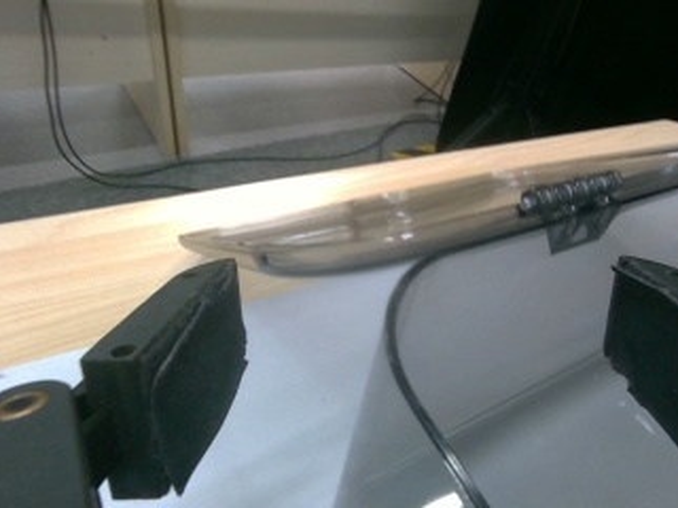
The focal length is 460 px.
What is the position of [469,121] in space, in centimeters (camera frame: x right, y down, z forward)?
(39.5, -40.0, 135.5)

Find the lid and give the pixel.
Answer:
[397,216]

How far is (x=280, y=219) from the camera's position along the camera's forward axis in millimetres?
252

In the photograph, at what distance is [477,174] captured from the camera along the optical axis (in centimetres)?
32.9

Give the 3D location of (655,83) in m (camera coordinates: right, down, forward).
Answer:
(0.809, -0.437, 1.098)

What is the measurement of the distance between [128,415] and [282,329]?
0.374 feet

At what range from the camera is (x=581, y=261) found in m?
0.101

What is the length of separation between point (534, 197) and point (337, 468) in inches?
3.98

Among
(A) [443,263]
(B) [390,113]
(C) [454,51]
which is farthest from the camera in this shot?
(B) [390,113]

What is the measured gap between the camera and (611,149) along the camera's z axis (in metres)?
0.395

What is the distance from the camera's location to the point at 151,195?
4.093ft

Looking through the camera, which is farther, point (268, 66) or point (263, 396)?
point (268, 66)

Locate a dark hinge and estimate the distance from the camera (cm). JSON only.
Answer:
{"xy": [571, 193], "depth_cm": 9.6}

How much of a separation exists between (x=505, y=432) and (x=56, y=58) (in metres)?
1.219

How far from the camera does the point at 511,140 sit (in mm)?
1379

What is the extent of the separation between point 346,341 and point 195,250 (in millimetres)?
96

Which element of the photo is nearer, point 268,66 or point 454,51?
point 268,66

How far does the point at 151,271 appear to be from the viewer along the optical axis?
0.218 m

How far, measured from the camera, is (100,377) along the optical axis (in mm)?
63
